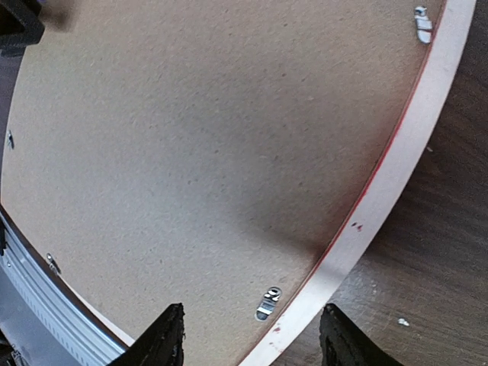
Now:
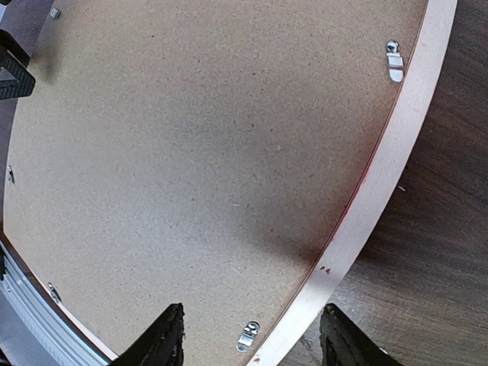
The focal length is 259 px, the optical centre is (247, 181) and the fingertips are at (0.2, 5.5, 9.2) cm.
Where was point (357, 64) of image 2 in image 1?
[387, 24]
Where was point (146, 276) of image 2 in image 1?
[154, 243]
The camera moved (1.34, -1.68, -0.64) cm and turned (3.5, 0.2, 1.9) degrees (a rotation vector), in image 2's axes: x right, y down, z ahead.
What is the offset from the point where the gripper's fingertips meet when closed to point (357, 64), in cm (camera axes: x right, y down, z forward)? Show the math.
Match in image 1: (387, 24)
Lens distortion: too large to triangulate
Estimated depth ≈ 11.3 cm
Right of the camera ≈ 5.5 cm
Down from the camera ≈ -5.9 cm
From the fingertips = (right, down, depth) - fingertips = (5.5, -5.9, 11.3) - (0.2, 5.5, 9.2) = (5.3, -11.4, 2.1) cm
Between the fingers? no
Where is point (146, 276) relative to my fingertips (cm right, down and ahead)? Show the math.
Match in image 1: (154, 243)
Lens distortion: too large to triangulate
Estimated depth ≈ 16.2 cm
Right of the camera ≈ -7.0 cm
Down from the camera ≈ 6.6 cm
From the fingertips = (right, down, depth) - fingertips = (-7.0, 6.6, 16.2) - (0.2, 5.5, 9.2) = (-7.2, 1.1, 7.0) cm
Between the fingers? no
